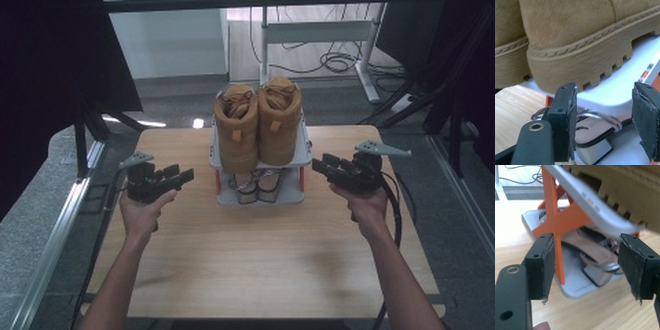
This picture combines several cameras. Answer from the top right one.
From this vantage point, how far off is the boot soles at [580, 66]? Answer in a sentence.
The camera is 0.159 m from the boot soles at [580, 66].
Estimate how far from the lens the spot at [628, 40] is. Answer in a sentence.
It's roughly 0.182 m from the lens.
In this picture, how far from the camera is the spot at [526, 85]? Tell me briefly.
Around 0.231 m.
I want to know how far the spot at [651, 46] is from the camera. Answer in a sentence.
I'd estimate 0.200 m.
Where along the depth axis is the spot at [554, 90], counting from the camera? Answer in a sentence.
I'd estimate 0.174 m.
